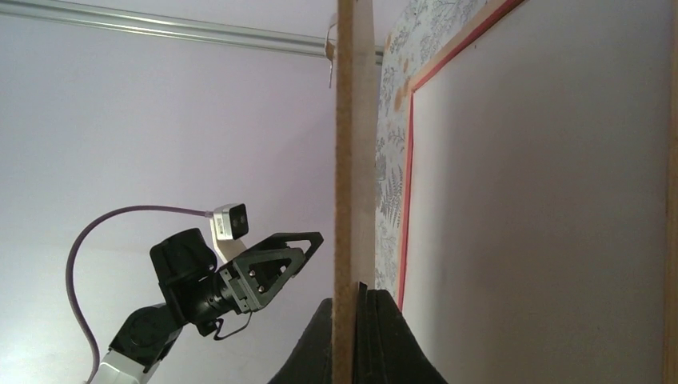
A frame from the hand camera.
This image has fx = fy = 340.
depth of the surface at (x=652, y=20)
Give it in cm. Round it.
16 cm.

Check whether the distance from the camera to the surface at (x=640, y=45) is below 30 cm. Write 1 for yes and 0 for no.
1

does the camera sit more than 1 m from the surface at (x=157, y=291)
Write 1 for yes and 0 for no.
0

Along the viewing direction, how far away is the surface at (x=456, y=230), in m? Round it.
The depth is 0.33 m.

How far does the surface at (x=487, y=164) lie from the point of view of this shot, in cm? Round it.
Around 29 cm.

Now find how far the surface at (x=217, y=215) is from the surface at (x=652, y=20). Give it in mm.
That's roughly 413 mm.

